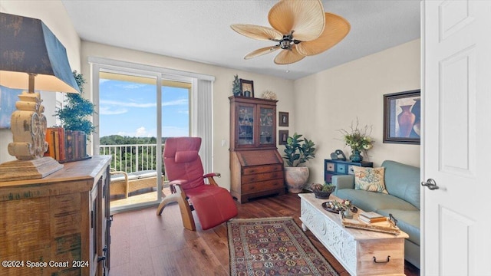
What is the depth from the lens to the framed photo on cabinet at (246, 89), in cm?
403.9
